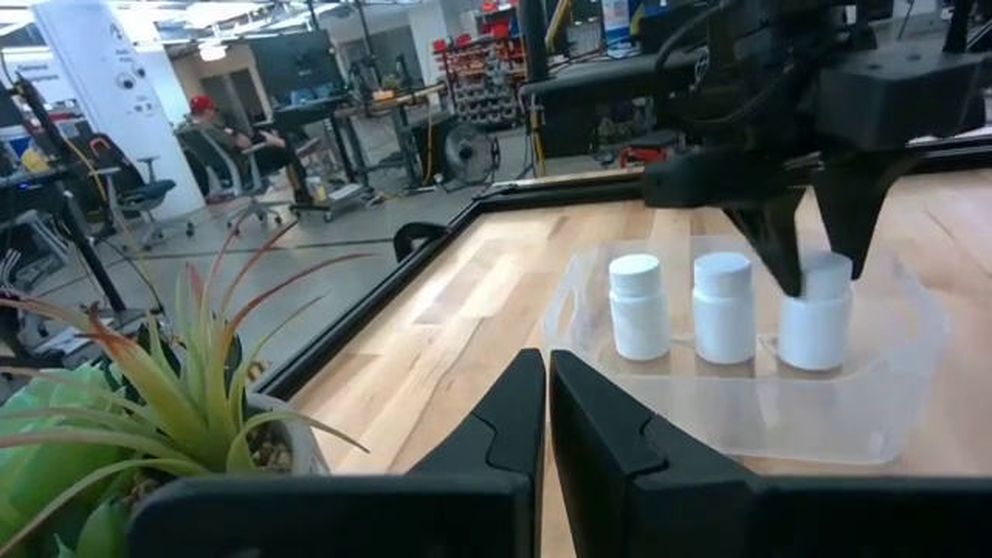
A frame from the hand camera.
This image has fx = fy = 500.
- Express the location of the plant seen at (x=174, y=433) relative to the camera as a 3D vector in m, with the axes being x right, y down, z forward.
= (-0.090, 0.041, 0.137)
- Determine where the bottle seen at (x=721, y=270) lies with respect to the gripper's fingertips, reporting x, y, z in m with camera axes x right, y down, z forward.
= (0.133, -0.028, 0.214)
